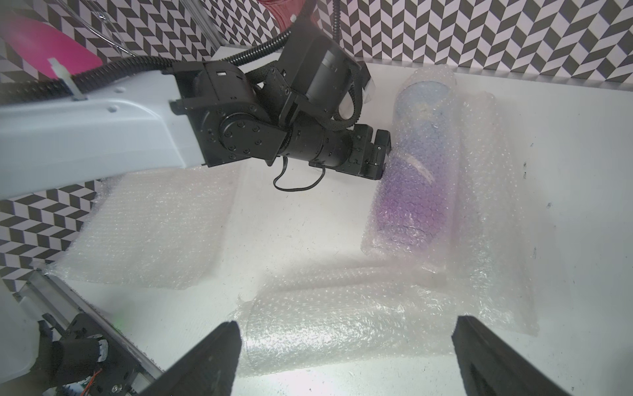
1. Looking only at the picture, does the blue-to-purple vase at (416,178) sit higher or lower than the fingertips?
higher
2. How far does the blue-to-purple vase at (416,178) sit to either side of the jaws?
right: 12 cm
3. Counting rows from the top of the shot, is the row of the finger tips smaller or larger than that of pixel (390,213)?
larger
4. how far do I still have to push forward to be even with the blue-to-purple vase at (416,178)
22 cm
